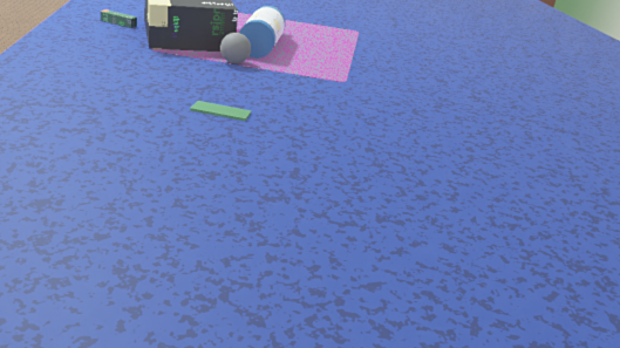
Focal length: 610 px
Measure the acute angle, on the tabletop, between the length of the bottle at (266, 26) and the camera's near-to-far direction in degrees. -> 2
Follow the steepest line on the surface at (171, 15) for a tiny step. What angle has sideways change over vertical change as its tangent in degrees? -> 0
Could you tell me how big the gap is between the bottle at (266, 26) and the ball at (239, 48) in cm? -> 1.6
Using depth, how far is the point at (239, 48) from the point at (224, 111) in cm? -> 17.9
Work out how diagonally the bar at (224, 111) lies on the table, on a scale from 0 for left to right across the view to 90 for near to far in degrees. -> 10
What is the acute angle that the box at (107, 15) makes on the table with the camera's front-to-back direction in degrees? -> 73
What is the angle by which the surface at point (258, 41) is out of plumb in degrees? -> 0
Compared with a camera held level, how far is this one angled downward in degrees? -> 27
